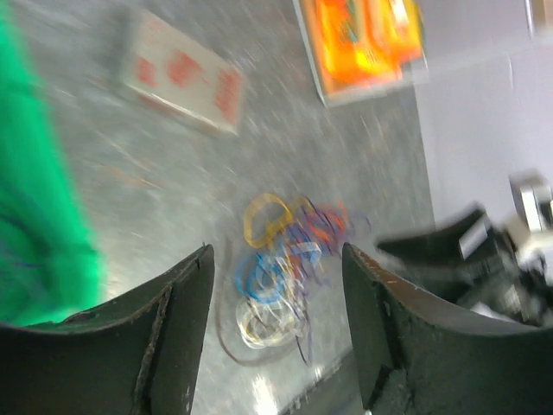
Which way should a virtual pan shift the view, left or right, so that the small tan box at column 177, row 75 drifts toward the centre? left
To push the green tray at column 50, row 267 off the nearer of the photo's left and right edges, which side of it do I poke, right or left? right
